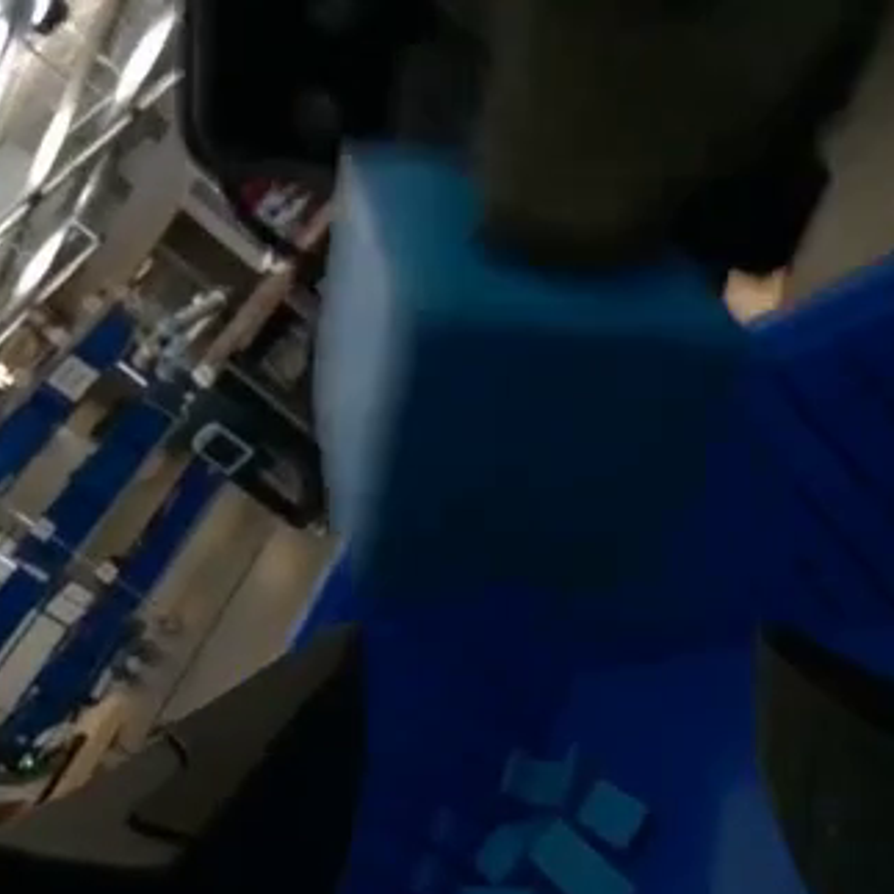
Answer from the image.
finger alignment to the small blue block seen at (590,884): 4.5 centimetres to the right, 31.3 centimetres down
